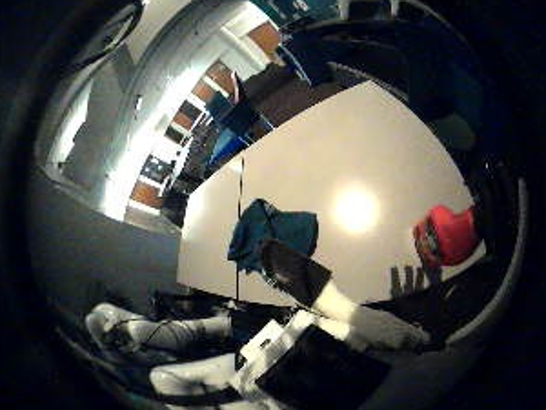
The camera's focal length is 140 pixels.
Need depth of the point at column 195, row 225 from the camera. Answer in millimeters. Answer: 991mm
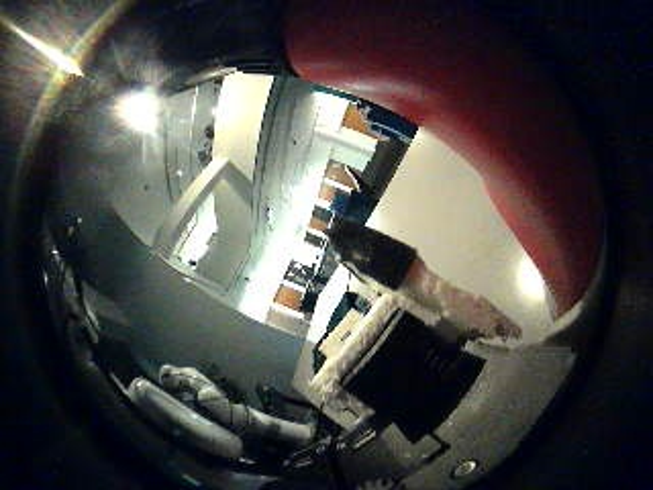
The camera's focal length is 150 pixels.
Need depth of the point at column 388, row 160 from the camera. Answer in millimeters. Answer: 3773mm
